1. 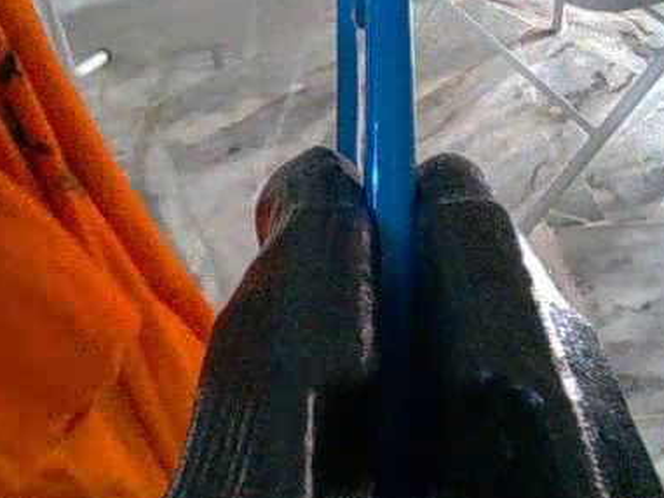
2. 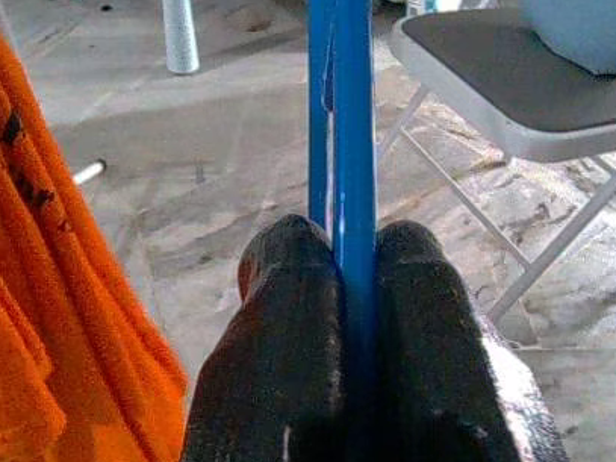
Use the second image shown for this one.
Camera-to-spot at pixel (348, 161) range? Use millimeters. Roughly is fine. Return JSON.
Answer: {"result_mm": 80}
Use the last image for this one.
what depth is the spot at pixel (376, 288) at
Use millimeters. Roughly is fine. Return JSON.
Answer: {"result_mm": 77}
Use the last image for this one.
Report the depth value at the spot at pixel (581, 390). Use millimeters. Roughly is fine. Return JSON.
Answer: {"result_mm": 913}
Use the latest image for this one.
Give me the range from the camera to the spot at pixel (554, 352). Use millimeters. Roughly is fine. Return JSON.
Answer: {"result_mm": 959}
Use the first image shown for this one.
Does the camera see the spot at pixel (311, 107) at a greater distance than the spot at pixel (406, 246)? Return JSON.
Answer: {"result": true}
